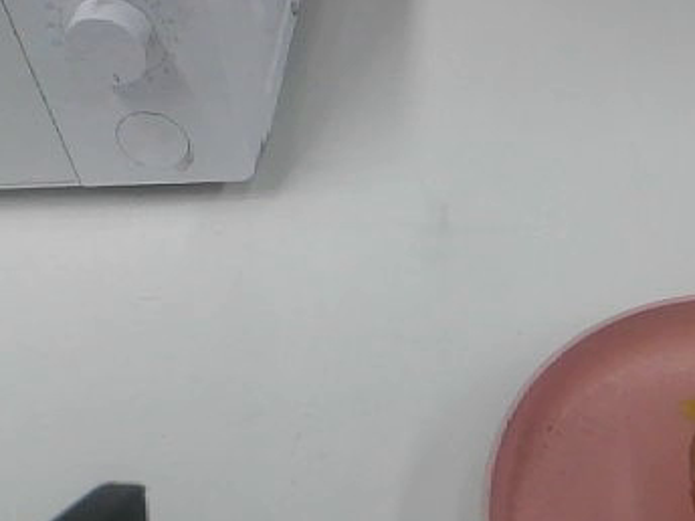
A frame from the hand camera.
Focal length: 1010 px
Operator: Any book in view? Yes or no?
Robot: No
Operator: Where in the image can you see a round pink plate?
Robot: (597, 517)
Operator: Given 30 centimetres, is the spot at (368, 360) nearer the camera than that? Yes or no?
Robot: No
